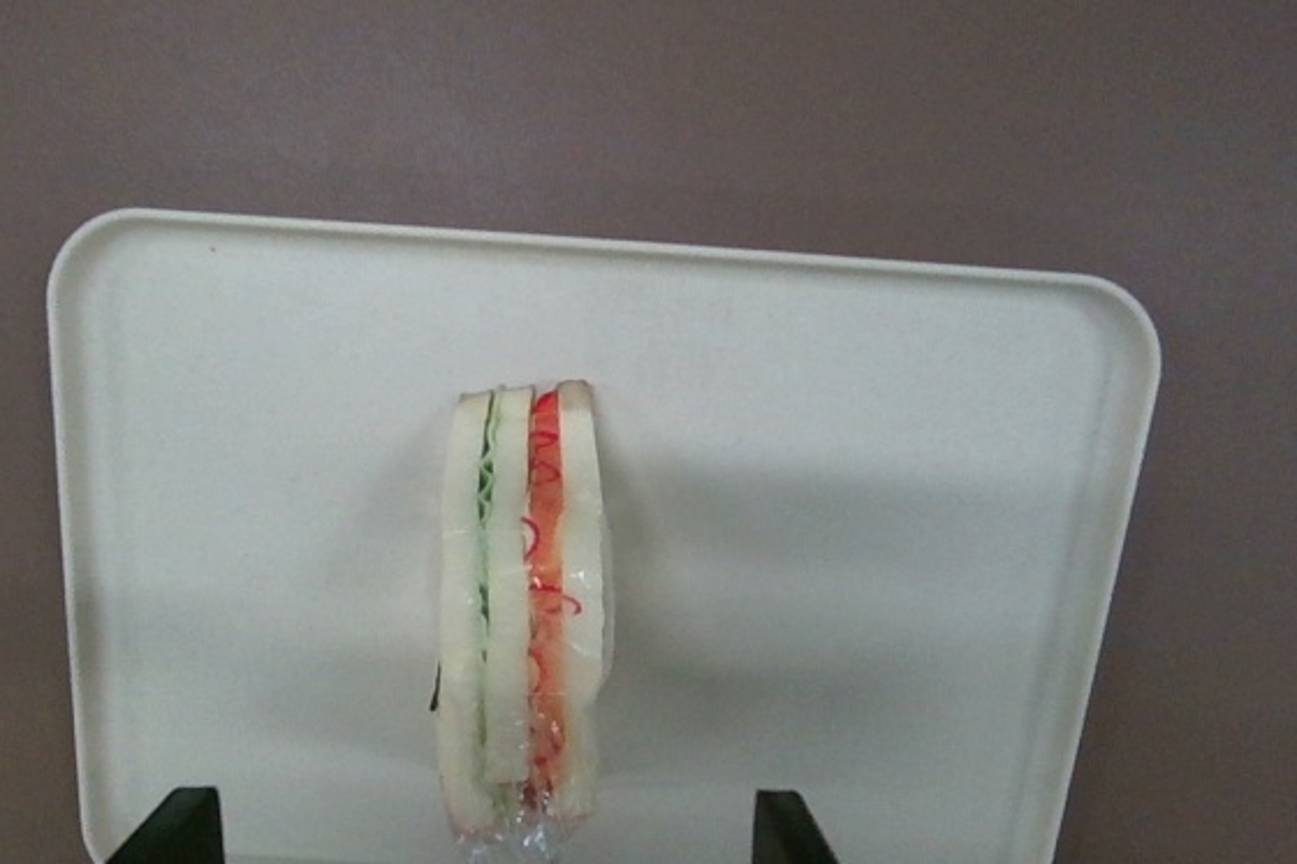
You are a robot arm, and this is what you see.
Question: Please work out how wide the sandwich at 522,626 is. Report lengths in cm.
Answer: Approximately 5.1 cm

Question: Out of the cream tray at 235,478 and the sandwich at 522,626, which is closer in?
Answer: The sandwich

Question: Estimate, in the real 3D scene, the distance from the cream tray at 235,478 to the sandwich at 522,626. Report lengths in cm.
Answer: Approximately 13.1 cm

